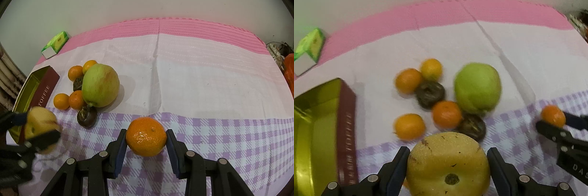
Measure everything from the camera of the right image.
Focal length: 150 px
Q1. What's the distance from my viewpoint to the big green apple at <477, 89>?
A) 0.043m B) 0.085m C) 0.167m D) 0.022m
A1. C

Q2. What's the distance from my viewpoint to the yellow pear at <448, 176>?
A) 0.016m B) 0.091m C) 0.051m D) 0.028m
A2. B

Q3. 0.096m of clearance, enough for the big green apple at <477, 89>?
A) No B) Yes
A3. B

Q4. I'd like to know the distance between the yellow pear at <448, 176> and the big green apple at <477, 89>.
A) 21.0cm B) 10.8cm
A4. B

